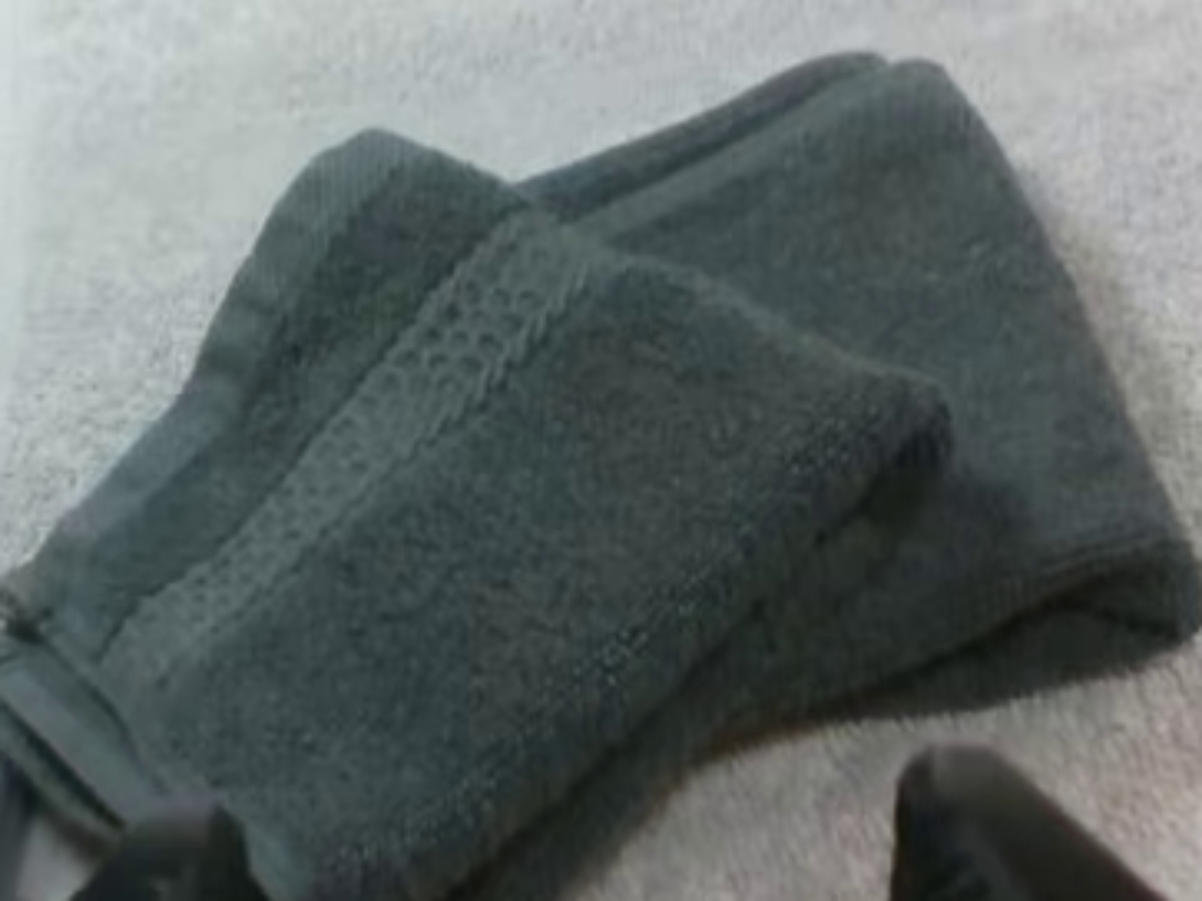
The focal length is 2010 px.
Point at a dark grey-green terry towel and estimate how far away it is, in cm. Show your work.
Location: (713, 432)
Opposite edges: (30, 781), (1044, 240)
Apparent span = sqrt((1044 - 30)^2 + (781 - 240)^2) = 1149 px
Actual span ≈ 21.9 cm
Distance from the camera = focal length * actual span / apparent span = 2010 * 21.9 / 1149 = 38.3 cm
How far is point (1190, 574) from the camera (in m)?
0.343
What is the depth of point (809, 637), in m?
0.344
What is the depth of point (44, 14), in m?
0.570
